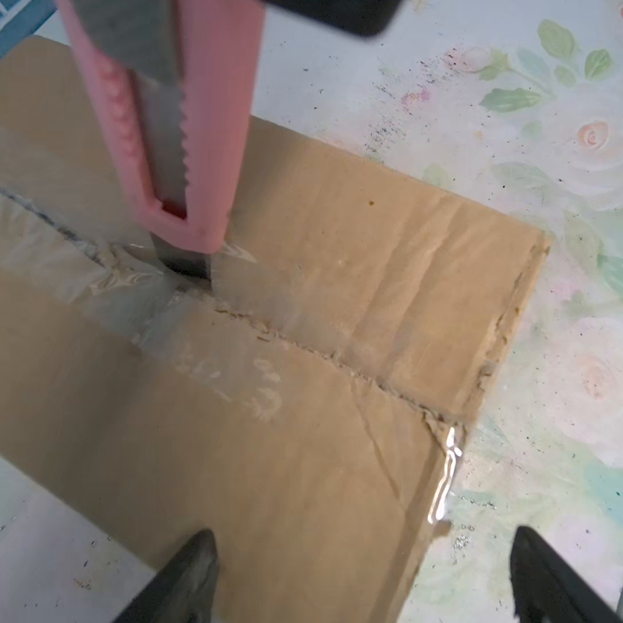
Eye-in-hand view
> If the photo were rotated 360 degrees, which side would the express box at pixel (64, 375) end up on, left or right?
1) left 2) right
1
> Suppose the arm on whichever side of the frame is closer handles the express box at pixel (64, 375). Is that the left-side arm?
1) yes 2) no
1
